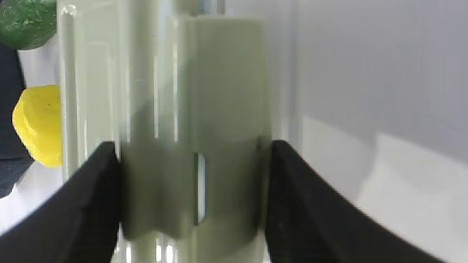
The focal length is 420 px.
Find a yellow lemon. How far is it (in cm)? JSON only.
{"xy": [36, 113], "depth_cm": 28.6}
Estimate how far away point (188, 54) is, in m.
0.09
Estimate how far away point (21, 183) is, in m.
0.47
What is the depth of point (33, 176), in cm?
42.9
